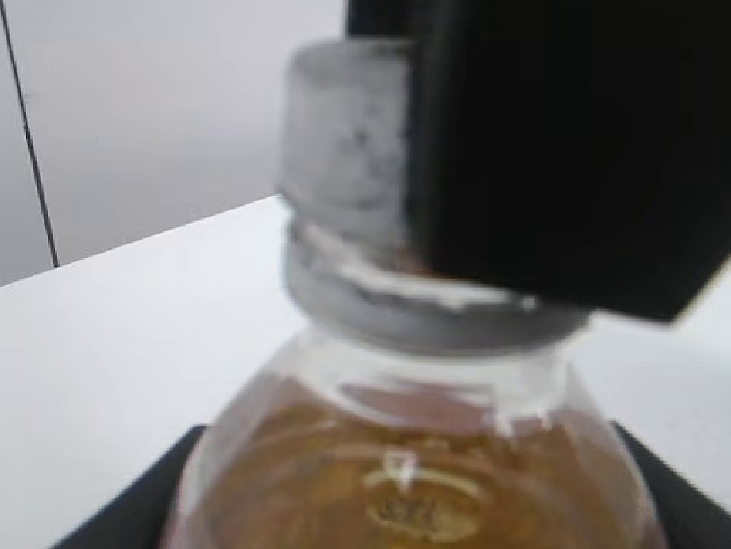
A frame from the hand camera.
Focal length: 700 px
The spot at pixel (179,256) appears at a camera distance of 50.0 centimetres.
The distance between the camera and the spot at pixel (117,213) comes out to 66.4 centimetres.
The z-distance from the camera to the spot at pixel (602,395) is 33.3 centimetres.
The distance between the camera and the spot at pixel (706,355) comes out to 36.4 centimetres.
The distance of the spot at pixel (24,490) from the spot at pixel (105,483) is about 3.1 centimetres.
